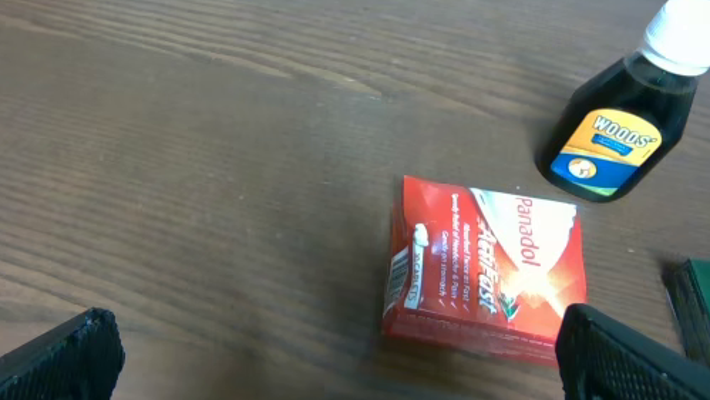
What distance along the pointing axis separates the jaws from the red Panadol box at column 487, row 279 in inches?
For the fingertips to be even with the red Panadol box at column 487, row 279, the arm must advance 3.3 inches.
Euclidean distance, fingertips → the bottle at column 619, row 128 in inches?
Distance from the fingertips to the bottle at column 619, row 128: 7.7 inches.
How far to the left or right of where the gripper is pointing is the red Panadol box at column 487, row 279 in inches?
The TCP must translate sideways to align with the red Panadol box at column 487, row 279, by 2.7 inches to the right.
